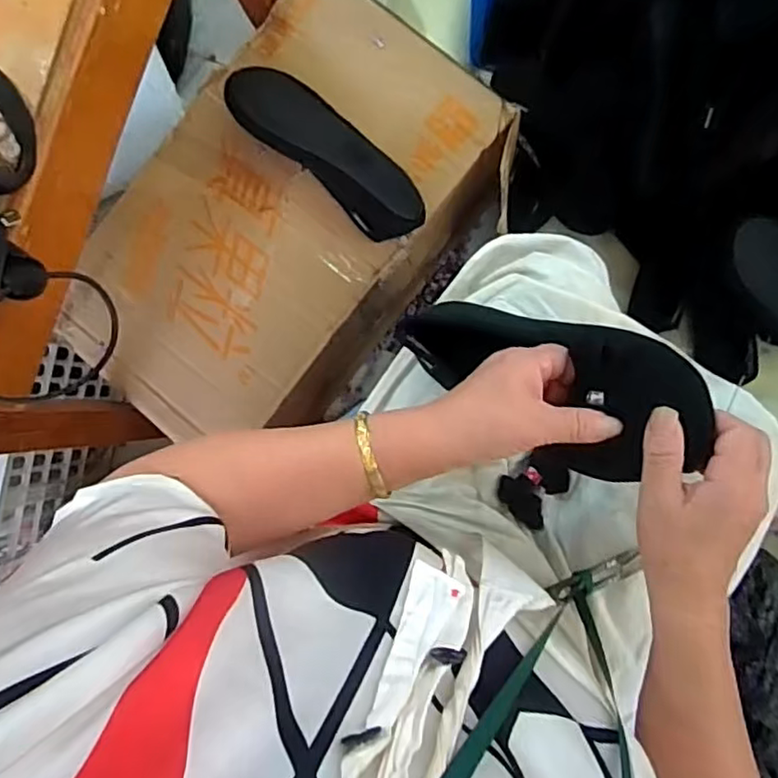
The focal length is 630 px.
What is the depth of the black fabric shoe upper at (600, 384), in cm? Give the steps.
Edges: (403, 344), (711, 398)
Real size ≈ 23.2 cm
Size in pixels = √((711 − 403)² + (398 − 344)²) = 313 px
Distance from the camera = focal length × real size ÷ size in pixels = 630 × 23.2 ÷ 313 = 46.7 cm
